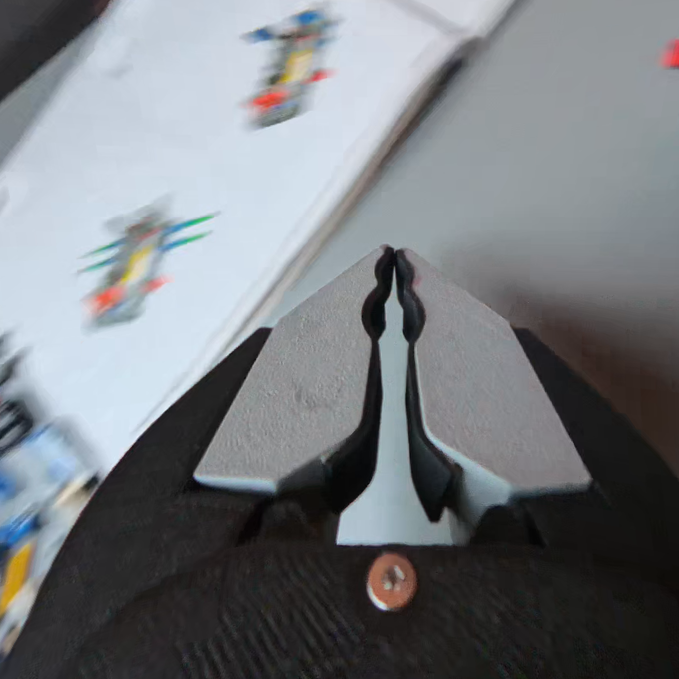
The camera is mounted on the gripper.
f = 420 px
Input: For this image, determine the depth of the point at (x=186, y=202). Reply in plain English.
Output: The point at (x=186, y=202) appears at a camera distance of 8.6 in.
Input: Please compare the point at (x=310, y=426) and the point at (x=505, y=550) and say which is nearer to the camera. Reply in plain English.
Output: Comparing the point at (x=310, y=426) and the point at (x=505, y=550), the smaller distance from the camera belongs to the point at (x=505, y=550).
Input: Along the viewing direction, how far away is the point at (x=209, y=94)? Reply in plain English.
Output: The distance from the camera to the point at (x=209, y=94) is 8.7 in.
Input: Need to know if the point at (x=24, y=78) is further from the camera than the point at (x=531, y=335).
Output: yes
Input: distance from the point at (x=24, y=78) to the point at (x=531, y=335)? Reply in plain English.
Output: The actual distance between the point at (x=24, y=78) and the point at (x=531, y=335) is close to 13.6 in.
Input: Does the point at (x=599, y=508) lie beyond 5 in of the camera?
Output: no
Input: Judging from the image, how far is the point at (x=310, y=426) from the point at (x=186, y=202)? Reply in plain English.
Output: Measured in 3D, the distance from the point at (x=310, y=426) to the point at (x=186, y=202) is 7.1 in.
